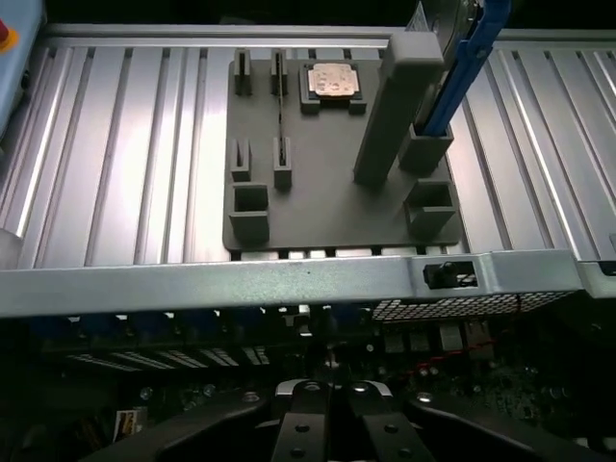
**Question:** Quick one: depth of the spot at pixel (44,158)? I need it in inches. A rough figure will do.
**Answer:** 13 inches

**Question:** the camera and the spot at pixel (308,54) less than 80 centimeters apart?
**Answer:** yes

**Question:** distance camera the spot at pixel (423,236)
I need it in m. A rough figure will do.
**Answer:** 0.33 meters

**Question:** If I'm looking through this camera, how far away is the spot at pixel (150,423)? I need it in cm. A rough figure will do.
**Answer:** 24 centimeters

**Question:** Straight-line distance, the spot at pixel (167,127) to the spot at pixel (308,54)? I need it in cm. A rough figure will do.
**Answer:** 18 centimeters

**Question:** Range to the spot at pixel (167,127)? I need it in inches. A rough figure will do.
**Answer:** 14 inches

